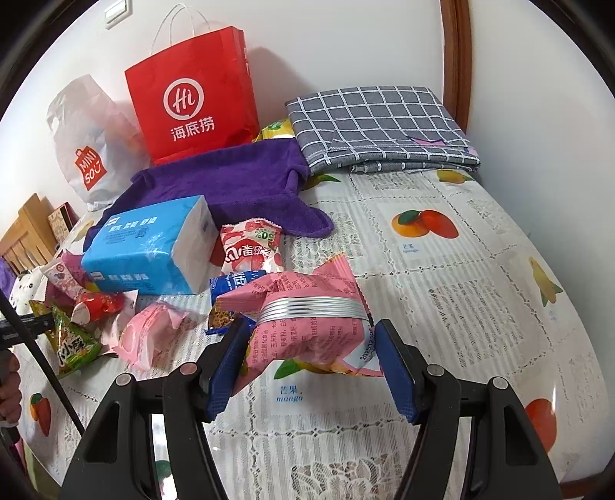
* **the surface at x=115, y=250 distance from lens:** 173 mm
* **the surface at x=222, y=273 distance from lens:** 204 mm
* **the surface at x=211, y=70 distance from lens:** 278 mm
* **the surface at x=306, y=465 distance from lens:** 104 mm
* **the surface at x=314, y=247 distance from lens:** 233 mm
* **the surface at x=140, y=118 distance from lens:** 308 mm
